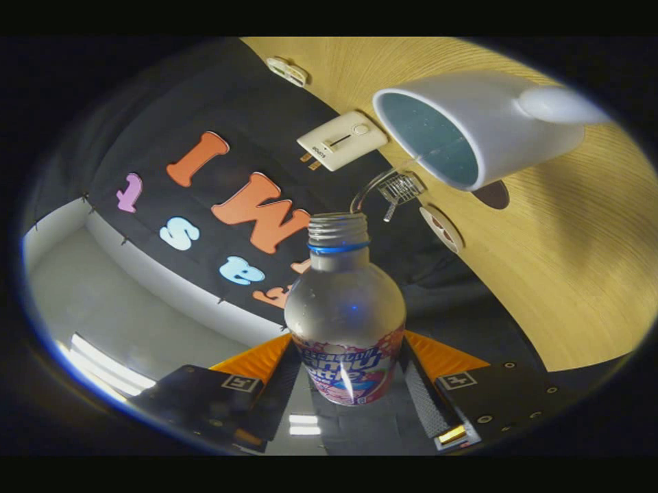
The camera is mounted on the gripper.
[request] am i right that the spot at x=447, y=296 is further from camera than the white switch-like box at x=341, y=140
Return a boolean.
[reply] True
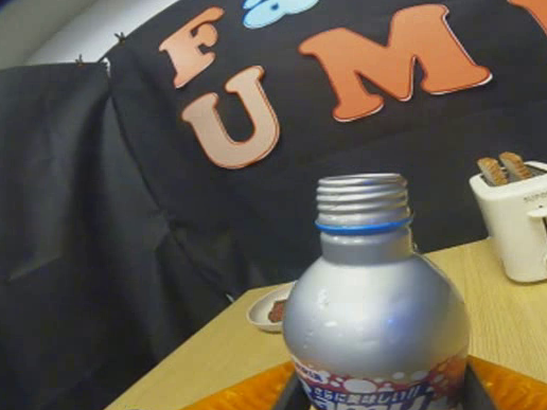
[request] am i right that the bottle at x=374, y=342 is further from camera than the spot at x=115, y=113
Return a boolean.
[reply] False
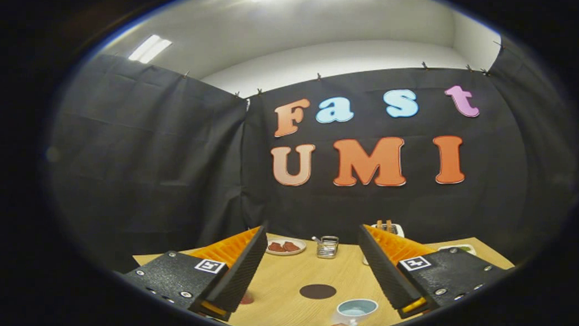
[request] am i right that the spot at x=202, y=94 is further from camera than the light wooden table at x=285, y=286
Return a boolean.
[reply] True
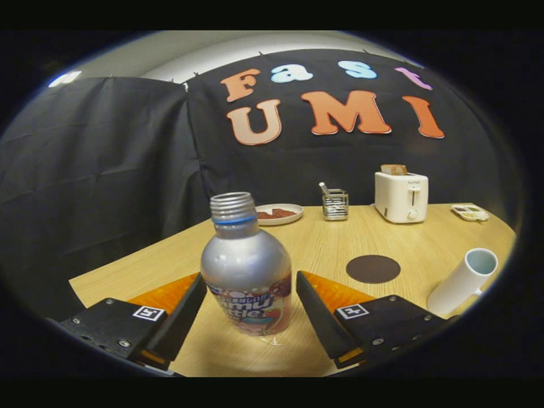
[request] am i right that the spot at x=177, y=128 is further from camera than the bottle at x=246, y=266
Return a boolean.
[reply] True
